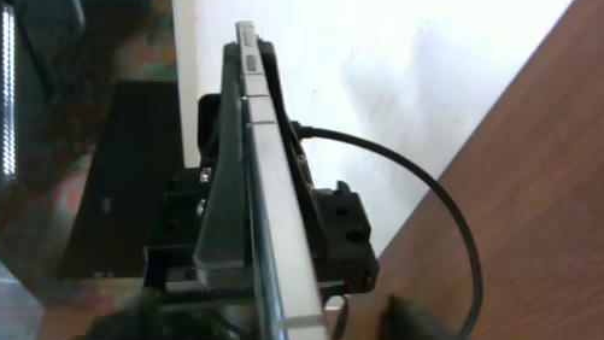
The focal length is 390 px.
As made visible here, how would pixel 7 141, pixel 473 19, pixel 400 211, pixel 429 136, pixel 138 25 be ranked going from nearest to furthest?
1. pixel 473 19
2. pixel 429 136
3. pixel 400 211
4. pixel 7 141
5. pixel 138 25

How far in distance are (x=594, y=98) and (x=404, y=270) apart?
0.429 metres

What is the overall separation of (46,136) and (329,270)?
8.323 ft

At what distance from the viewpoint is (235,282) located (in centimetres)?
15.0

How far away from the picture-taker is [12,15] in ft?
7.060

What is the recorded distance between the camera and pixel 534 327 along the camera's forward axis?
41.8cm

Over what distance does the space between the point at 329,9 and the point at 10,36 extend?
8.345 ft

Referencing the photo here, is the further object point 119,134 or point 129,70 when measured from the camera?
point 129,70

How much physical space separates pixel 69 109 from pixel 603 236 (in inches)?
101.81

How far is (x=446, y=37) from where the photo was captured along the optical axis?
418 millimetres

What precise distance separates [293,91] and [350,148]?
0.442 feet

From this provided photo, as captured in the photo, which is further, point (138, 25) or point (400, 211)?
point (138, 25)

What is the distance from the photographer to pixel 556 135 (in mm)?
407

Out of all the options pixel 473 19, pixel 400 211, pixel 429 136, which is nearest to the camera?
pixel 473 19

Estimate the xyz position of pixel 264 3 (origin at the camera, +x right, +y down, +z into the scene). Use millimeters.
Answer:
(-36, -160, 370)

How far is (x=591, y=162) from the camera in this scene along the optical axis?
367 mm

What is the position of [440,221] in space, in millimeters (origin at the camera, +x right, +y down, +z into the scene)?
(208, 77, 605)

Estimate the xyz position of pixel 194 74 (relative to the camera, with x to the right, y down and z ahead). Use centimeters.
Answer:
(-12.0, -10.7, 42.9)

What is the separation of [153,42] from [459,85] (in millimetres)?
2498

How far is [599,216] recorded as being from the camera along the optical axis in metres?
0.356

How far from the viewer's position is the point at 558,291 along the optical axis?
1.289ft

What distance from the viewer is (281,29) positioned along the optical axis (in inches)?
15.52
